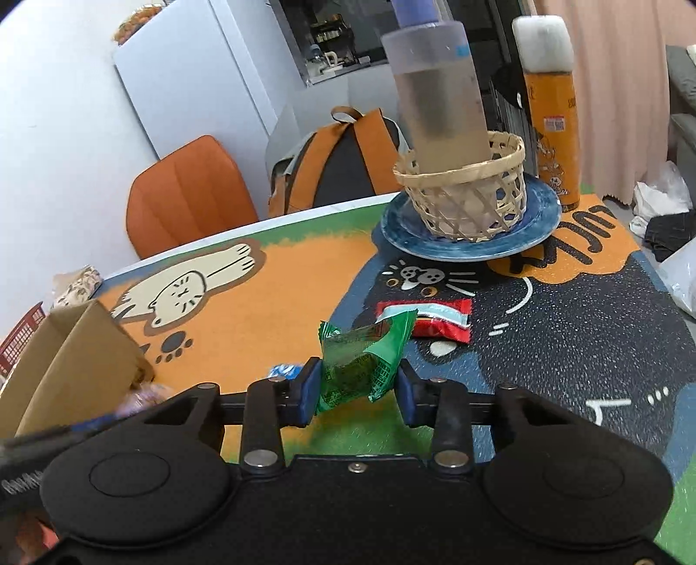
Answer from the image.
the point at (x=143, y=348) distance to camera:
0.322 metres.
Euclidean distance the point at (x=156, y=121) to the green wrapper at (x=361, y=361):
1.281 metres.
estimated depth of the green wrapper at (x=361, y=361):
0.134 metres.
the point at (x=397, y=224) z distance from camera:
0.283 metres.
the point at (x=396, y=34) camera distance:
0.177 metres.
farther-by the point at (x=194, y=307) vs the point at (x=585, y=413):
0.217 metres.
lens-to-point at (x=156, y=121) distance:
0.935 metres.
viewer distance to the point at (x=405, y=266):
0.284 metres.
